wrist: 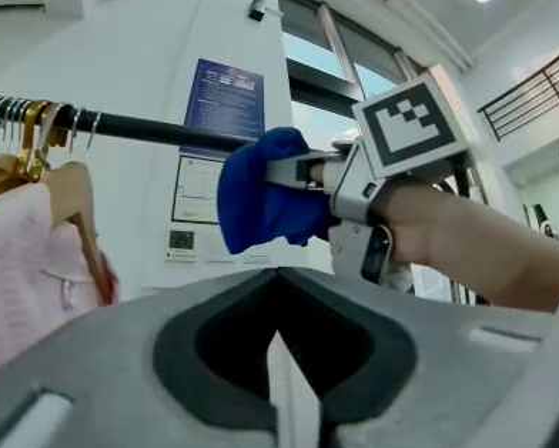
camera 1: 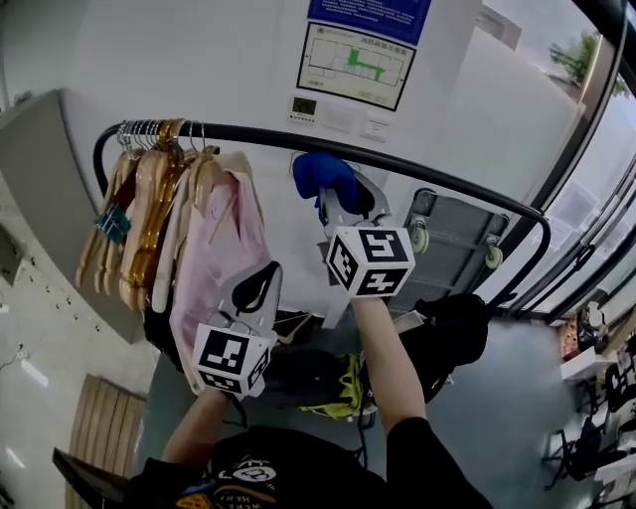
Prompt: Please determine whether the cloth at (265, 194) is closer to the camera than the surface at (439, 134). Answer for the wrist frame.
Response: No

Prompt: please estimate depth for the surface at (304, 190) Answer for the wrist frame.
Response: 20.3 centimeters

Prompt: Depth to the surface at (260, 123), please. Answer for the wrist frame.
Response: 74.7 centimeters

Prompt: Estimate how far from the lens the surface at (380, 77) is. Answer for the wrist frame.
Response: 216.4 centimeters

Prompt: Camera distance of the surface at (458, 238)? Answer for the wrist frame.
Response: 12.8 centimeters

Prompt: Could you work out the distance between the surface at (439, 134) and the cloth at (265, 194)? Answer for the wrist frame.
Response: 17.0 centimeters

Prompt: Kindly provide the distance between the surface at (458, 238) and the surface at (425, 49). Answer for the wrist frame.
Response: 469.6 centimeters

